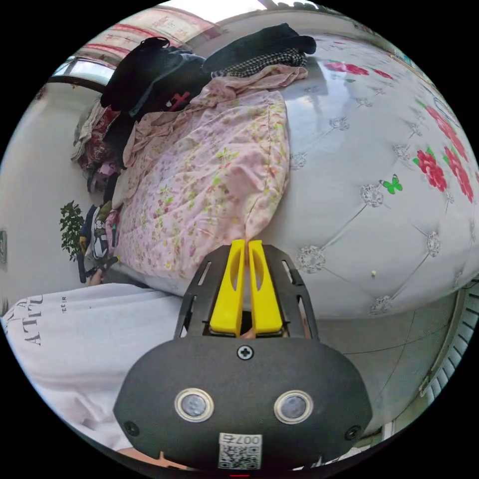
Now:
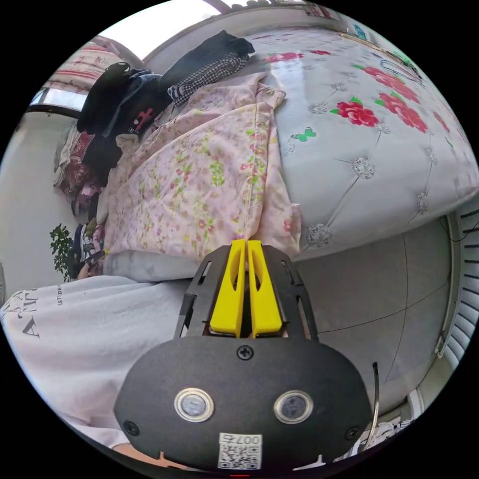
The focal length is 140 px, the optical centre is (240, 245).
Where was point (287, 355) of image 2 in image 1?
on the gripper
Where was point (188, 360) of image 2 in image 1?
on the gripper
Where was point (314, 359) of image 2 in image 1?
on the gripper
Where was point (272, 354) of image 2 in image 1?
on the gripper
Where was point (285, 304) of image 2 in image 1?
on the gripper
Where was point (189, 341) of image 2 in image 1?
on the gripper
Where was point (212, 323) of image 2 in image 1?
on the gripper
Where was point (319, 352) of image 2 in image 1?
on the gripper
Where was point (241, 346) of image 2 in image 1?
on the gripper
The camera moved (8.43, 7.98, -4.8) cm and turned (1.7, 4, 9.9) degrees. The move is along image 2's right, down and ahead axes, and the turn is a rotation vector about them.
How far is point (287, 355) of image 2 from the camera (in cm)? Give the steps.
Match in image 1: it moves with the camera, so can't triangulate
Estimated depth: about 4.2 cm
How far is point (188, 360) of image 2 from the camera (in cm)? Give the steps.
Match in image 1: it moves with the camera, so can't triangulate
Estimated depth: about 4.1 cm
